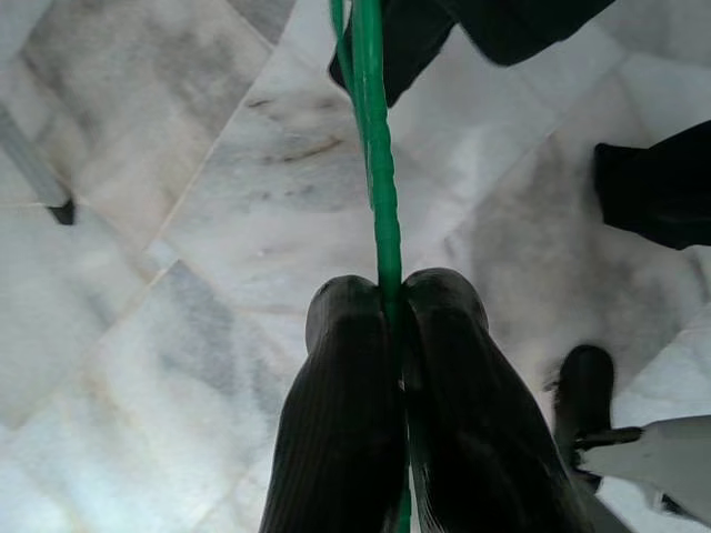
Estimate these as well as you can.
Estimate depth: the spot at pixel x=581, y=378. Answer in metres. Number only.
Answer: 0.566
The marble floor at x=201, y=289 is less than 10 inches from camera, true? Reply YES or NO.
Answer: NO
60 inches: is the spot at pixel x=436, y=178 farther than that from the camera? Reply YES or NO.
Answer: NO
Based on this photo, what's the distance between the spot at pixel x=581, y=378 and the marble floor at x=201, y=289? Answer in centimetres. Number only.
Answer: 50.5
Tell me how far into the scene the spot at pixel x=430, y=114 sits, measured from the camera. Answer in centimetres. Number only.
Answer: 59.3
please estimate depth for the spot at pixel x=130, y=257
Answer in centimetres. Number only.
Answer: 60.1
